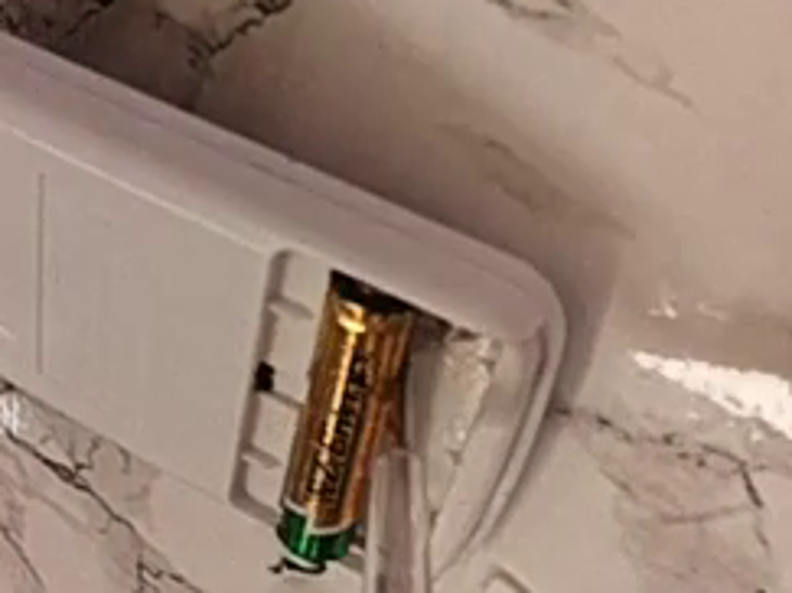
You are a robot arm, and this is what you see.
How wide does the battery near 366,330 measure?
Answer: about 1.0 cm
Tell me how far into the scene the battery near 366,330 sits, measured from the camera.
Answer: about 13.2 cm
